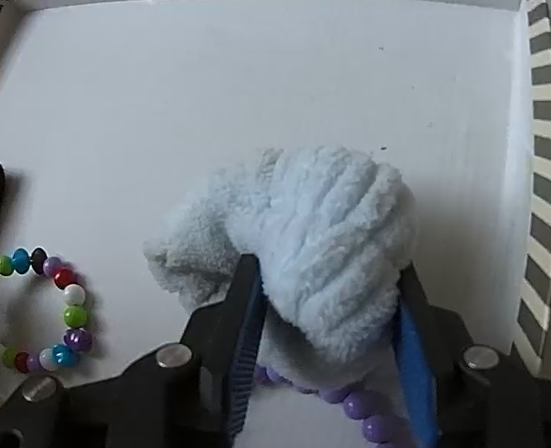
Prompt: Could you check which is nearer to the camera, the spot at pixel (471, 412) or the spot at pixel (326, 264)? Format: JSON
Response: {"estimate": "spot at pixel (471, 412)"}

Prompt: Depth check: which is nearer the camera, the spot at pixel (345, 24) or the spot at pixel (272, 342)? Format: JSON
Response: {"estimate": "spot at pixel (272, 342)"}

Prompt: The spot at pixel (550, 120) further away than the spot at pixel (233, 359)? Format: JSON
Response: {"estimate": true}

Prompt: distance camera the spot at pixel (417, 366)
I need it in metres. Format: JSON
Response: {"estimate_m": 0.086}

